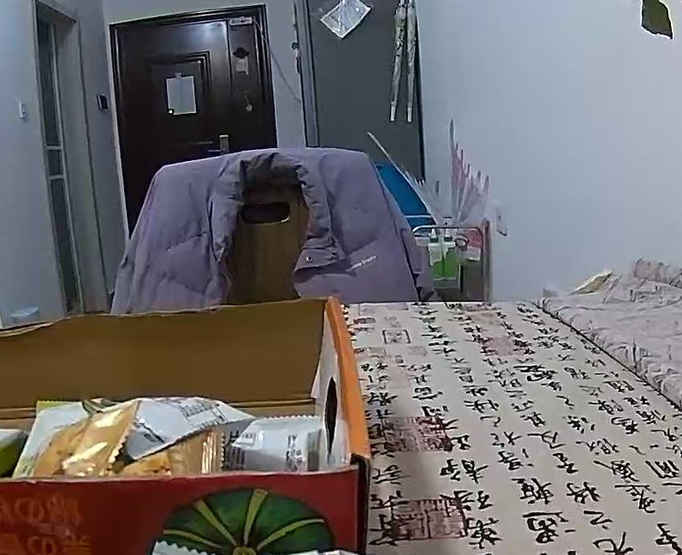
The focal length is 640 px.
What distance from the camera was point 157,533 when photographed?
0.577 ft

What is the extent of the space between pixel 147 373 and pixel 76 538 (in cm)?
22.4

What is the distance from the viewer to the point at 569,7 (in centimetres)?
127.1

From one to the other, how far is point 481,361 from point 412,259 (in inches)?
29.97

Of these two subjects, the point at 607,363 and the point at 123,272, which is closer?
the point at 607,363

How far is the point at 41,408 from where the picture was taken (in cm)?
36.9

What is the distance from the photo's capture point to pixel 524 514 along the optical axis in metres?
0.271

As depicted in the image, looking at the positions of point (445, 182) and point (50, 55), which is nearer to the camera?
point (445, 182)

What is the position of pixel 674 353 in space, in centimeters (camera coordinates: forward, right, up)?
(48.6, 28.4, -4.8)

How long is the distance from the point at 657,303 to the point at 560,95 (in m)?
0.905

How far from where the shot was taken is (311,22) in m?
2.937

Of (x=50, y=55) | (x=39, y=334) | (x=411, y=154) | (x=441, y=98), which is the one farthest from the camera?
(x=50, y=55)

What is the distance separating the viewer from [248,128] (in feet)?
15.393

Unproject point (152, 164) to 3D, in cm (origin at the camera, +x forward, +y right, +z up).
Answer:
(464.5, -138.0, 89.8)

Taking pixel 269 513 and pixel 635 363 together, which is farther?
pixel 635 363

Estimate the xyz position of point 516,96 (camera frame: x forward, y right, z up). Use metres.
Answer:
(1.691, 0.490, 0.520)

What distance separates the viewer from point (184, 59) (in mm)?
4551

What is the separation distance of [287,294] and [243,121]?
3.713 m

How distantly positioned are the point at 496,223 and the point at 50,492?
1.891 meters

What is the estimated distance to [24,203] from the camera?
2.969 meters

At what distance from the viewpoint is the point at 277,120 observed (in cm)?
470.3

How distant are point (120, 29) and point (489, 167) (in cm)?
357.5

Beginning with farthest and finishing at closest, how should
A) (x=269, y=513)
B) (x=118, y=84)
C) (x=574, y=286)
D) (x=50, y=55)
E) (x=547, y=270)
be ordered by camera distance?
1. (x=118, y=84)
2. (x=50, y=55)
3. (x=547, y=270)
4. (x=574, y=286)
5. (x=269, y=513)
